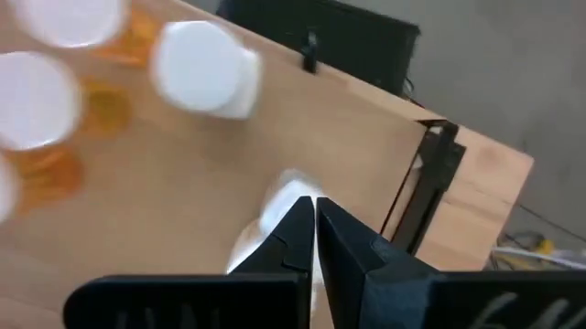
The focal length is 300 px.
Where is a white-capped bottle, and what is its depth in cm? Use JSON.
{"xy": [203, 67], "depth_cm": 15.0}
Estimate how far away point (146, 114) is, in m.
0.214
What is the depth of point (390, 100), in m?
0.363
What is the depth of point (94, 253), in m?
0.222
